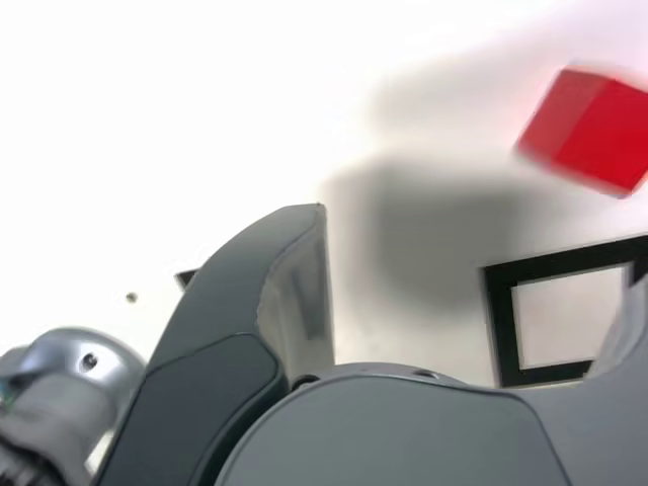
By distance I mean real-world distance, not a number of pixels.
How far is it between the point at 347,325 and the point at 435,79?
0.160 m

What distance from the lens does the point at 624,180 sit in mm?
161

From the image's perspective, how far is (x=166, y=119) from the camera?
0.215 meters

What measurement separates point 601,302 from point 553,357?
0.049 m

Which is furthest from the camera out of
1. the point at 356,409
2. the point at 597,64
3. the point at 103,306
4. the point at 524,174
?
the point at 103,306

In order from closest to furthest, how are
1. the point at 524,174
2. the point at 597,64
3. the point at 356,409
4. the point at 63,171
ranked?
the point at 356,409 < the point at 597,64 < the point at 524,174 < the point at 63,171

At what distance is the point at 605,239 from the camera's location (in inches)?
8.63

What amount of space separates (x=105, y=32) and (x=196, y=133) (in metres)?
0.064

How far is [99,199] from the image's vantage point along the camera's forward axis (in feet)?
0.799

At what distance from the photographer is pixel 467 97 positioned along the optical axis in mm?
194

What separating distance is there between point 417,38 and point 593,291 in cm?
17.9

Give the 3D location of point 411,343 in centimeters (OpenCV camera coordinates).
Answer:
(6.2, 6.8, 27.0)

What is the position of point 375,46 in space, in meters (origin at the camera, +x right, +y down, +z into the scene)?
(0.026, -0.094, 0.187)

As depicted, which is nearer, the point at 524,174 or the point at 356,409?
the point at 356,409

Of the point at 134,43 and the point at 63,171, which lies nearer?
the point at 134,43

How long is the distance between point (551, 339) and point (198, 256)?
0.772 feet

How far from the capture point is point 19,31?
0.667 feet

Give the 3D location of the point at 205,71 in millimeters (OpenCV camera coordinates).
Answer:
(-59, -88, 201)

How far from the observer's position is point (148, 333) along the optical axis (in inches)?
11.52

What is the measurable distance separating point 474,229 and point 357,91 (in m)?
0.101

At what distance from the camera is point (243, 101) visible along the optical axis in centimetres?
20.6

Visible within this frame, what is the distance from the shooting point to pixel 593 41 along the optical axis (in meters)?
0.176

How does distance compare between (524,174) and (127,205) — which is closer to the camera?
(524,174)
